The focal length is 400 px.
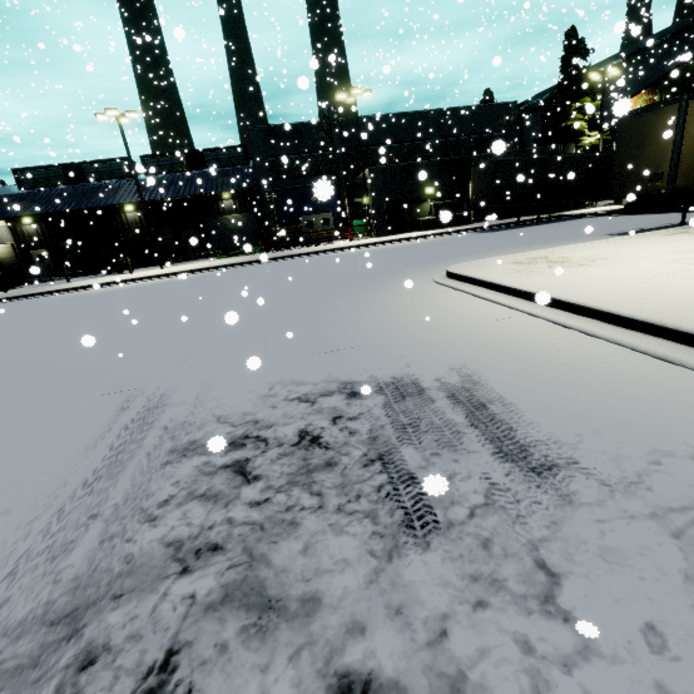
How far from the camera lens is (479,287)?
9.27 meters

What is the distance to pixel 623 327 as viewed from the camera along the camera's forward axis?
5.37m

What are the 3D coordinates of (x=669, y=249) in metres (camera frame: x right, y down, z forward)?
(7.85, -2.36, 9.41)

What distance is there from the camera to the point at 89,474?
13.1 feet

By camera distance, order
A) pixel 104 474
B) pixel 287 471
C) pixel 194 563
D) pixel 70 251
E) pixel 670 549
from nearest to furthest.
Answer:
pixel 670 549 → pixel 194 563 → pixel 287 471 → pixel 104 474 → pixel 70 251

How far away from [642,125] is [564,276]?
9.87m

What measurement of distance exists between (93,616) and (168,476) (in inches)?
54.3

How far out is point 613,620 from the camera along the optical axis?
186 cm

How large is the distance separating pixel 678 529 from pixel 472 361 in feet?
10.1

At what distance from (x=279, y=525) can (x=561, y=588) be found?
182 cm

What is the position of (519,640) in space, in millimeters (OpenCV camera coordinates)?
(823, 1400, 1849)

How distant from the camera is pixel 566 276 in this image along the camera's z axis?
8222mm

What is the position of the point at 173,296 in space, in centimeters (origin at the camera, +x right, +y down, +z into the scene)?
(-682, -199, 1624)

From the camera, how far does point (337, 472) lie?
11.0 feet

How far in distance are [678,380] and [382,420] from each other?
3055mm

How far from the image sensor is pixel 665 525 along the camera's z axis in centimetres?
232

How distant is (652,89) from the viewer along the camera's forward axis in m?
28.3

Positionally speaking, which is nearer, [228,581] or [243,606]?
[243,606]

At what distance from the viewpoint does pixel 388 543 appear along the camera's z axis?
8.33ft

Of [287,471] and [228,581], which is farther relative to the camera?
[287,471]

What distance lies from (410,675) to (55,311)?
1947 centimetres

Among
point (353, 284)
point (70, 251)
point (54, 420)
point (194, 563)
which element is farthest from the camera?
point (70, 251)

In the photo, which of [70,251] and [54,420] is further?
[70,251]
